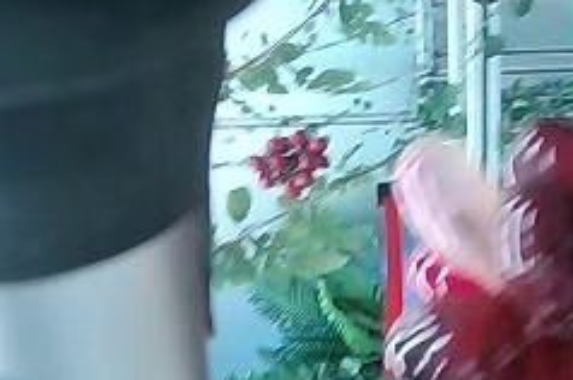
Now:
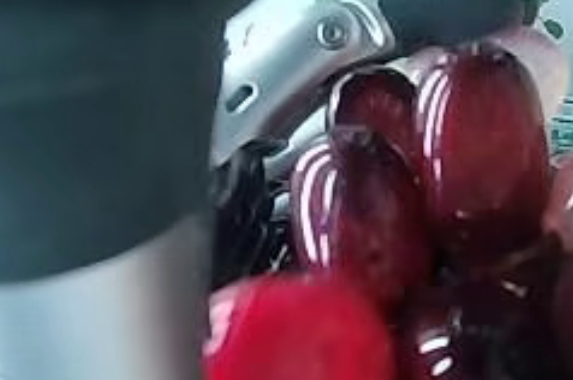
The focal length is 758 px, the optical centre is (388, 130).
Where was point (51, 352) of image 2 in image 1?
on the gripper
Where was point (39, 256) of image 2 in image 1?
on the gripper
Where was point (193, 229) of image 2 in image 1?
on the gripper
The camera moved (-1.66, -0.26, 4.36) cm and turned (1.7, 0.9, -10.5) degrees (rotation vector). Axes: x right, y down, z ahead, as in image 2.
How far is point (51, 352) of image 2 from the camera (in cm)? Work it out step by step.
Match in image 1: it moves with the camera, so can't triangulate
Depth by eye ≈ 7.0 cm
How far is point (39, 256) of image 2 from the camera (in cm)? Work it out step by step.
Match in image 1: it moves with the camera, so can't triangulate
Depth by eye ≈ 6.4 cm
